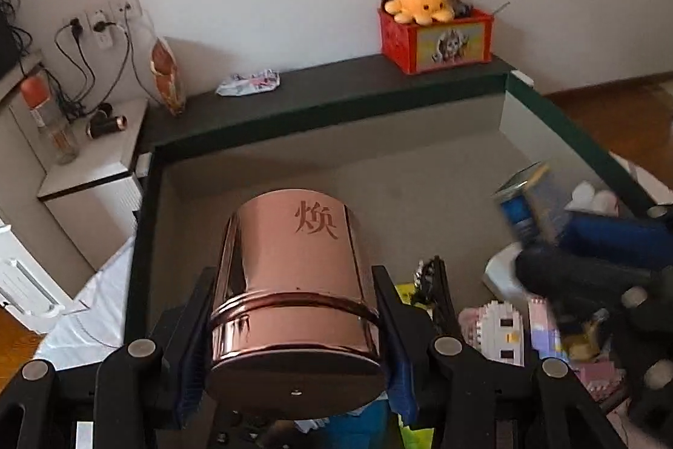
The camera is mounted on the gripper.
Input: What's the actual width across the rose-gold metal tin?
Output: 0.038 metres wide.
Input: What's the distance between the rose-gold metal tin @ [294, 306] and the yellow plush @ [421, 0]?
Output: About 1.062 metres, straight-line.
Input: Who is nearer to the camera, the yellow plush or the rose-gold metal tin?
Output: The rose-gold metal tin is nearer.
